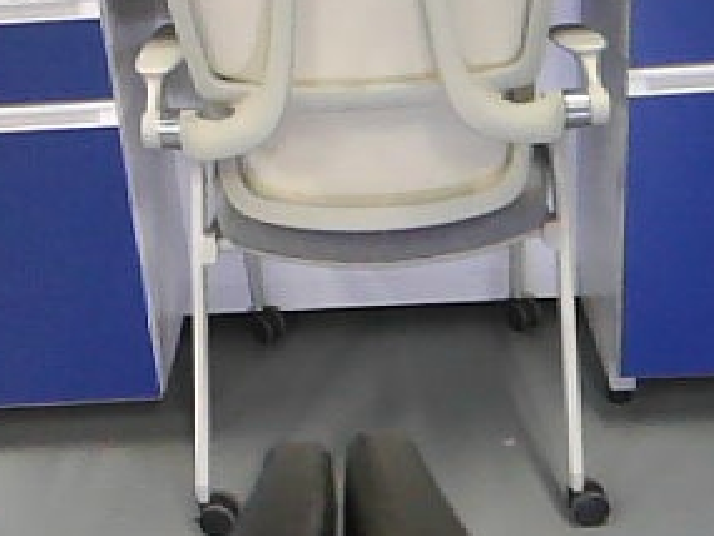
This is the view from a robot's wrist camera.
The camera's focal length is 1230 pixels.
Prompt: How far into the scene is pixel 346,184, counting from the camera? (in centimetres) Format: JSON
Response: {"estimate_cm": 144.4}

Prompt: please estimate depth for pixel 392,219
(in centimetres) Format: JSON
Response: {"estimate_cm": 144.4}

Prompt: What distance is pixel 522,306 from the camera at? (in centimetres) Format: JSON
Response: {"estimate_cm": 210.6}

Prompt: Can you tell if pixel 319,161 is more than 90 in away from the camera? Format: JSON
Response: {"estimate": false}

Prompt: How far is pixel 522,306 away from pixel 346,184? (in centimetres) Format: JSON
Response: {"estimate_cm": 74.2}

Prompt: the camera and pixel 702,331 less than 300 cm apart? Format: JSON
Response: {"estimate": true}

